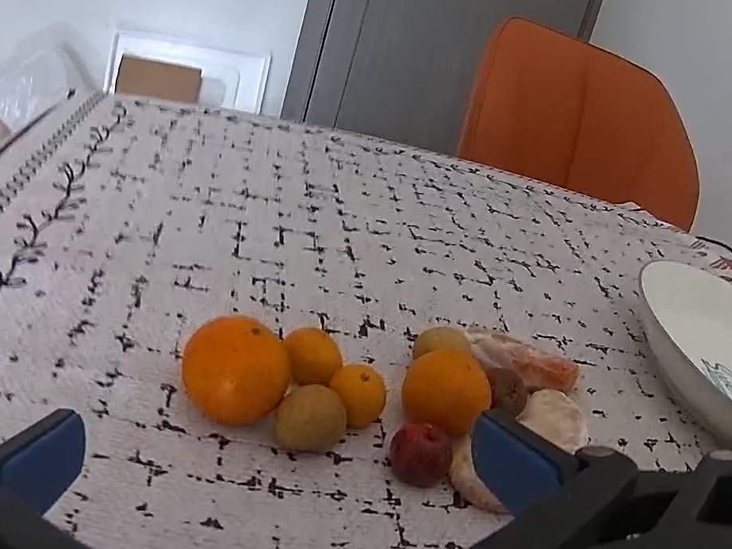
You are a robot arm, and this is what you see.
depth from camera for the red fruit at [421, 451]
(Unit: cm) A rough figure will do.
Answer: 21
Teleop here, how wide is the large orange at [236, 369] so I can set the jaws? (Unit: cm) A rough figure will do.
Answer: 4
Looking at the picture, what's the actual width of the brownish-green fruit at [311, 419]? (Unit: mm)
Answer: 27
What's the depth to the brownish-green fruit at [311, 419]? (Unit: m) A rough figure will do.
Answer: 0.21
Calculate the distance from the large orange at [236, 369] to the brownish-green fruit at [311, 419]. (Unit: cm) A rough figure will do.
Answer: 3
